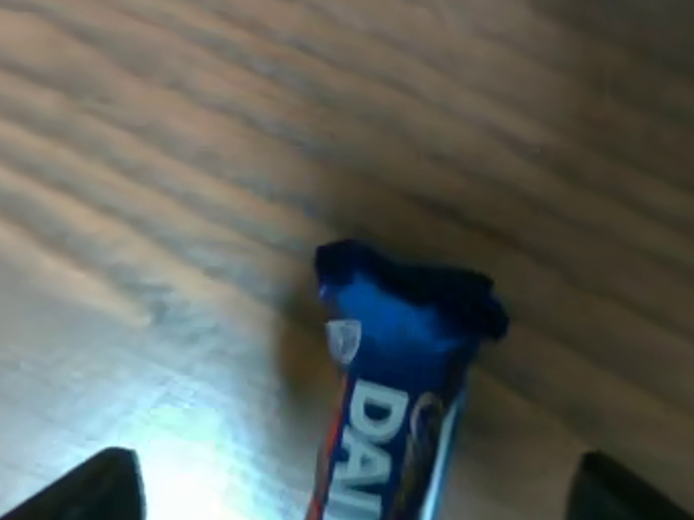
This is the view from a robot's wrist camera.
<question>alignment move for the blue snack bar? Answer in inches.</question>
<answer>right by 0.5 and up by 0.4</answer>
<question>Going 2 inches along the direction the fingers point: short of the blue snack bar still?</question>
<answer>no</answer>
